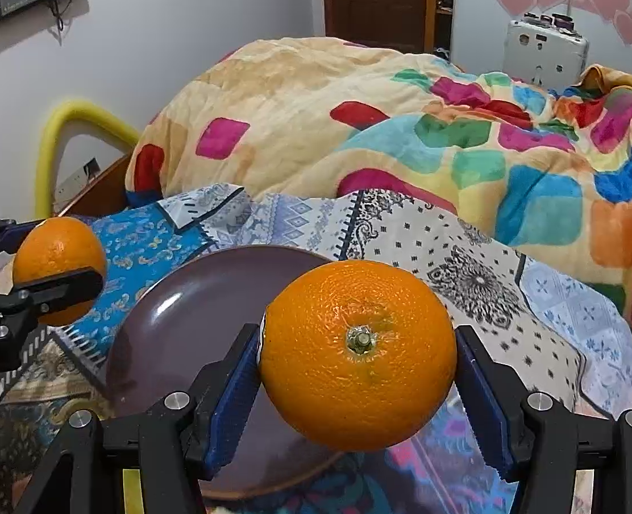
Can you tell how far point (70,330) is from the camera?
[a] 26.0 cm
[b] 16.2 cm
[a] 26.0 cm

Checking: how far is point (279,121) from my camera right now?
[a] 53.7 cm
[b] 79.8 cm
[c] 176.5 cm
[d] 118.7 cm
[a] 53.7 cm

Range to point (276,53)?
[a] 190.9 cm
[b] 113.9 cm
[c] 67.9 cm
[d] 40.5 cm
[c] 67.9 cm

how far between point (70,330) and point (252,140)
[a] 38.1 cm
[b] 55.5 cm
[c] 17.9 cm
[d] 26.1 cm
[a] 38.1 cm

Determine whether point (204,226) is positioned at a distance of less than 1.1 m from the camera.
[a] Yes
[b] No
[a] Yes

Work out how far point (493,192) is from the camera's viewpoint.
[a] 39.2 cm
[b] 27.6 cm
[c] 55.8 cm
[a] 39.2 cm

